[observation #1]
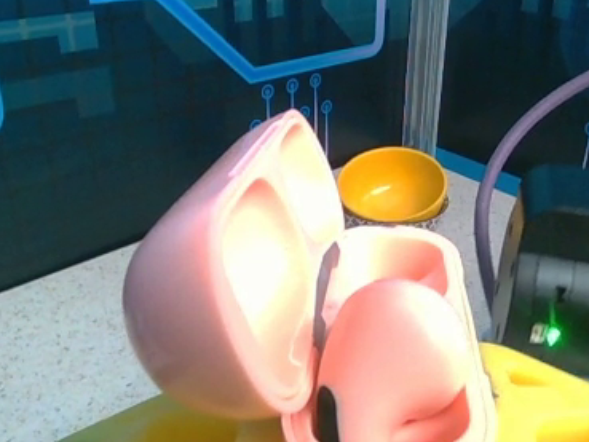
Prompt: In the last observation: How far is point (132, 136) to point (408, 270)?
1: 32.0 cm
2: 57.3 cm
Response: 2

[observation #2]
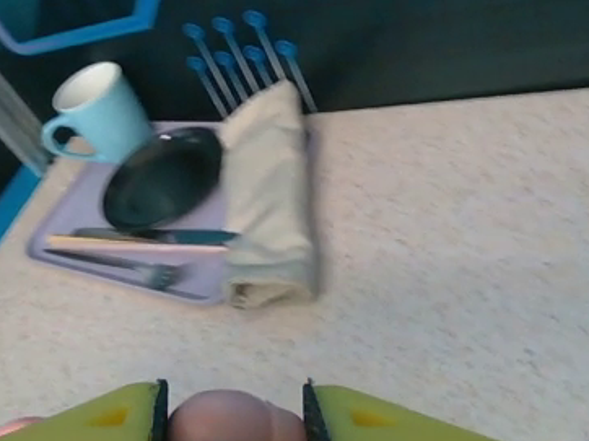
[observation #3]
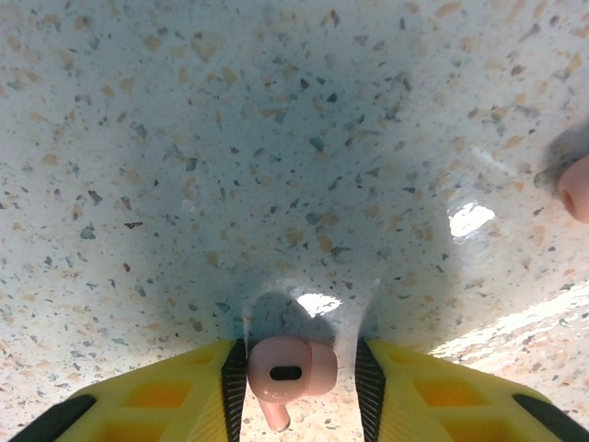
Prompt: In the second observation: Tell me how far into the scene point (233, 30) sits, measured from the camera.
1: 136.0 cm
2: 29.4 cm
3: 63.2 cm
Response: 3

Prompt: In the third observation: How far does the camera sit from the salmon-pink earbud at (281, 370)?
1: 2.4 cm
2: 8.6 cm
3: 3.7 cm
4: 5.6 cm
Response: 2

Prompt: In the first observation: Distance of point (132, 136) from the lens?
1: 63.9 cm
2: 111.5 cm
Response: 1

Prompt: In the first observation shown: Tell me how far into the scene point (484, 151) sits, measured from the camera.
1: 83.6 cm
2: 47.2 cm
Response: 1

